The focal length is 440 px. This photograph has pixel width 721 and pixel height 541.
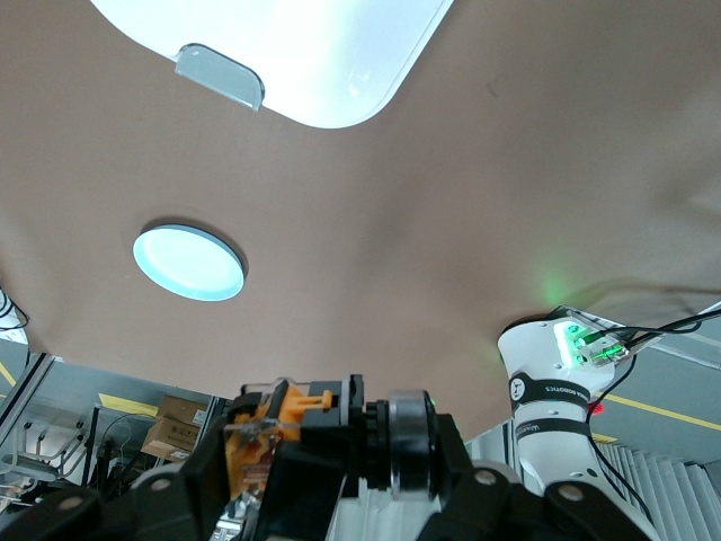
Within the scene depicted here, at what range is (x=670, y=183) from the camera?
1.759 ft

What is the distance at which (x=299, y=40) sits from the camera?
30.3cm

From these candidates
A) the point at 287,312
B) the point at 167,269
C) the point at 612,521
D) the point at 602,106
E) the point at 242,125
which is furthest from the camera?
the point at 287,312

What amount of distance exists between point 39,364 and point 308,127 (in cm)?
108.9

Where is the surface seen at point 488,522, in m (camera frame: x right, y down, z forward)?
(0.026, 0.052, 0.090)

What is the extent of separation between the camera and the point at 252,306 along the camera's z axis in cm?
85.6

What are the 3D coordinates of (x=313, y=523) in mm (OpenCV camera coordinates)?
(-15, 75, 129)

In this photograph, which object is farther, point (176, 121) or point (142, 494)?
point (176, 121)

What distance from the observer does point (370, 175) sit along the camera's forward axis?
1.896 feet

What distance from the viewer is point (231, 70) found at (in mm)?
320

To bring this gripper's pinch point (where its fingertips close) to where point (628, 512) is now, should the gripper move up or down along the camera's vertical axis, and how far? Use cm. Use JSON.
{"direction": "down", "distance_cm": 15.9}

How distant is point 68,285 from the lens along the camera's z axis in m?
0.877

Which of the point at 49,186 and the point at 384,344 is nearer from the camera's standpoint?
the point at 49,186

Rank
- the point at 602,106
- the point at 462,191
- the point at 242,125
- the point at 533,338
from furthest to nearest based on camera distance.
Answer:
the point at 533,338, the point at 462,191, the point at 242,125, the point at 602,106

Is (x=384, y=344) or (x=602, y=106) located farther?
(x=384, y=344)

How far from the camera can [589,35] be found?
1.374 ft

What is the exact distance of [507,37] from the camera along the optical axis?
1.406 ft

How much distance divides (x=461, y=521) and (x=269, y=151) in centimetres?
54.0

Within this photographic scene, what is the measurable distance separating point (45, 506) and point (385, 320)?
2.469 feet

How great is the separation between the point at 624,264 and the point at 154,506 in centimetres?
71.2

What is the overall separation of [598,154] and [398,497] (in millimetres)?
514

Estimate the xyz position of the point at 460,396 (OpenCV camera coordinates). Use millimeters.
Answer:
(238, 303, 1066)

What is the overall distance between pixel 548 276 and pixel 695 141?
0.271 meters

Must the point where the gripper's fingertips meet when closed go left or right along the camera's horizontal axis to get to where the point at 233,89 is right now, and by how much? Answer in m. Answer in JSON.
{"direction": "left", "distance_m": 0.088}

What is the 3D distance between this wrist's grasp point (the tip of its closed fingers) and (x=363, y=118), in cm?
25.8

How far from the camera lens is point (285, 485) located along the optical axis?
0.423 ft

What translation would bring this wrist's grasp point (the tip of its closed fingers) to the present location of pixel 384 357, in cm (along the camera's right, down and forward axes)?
(5.9, 12.8, 79.7)
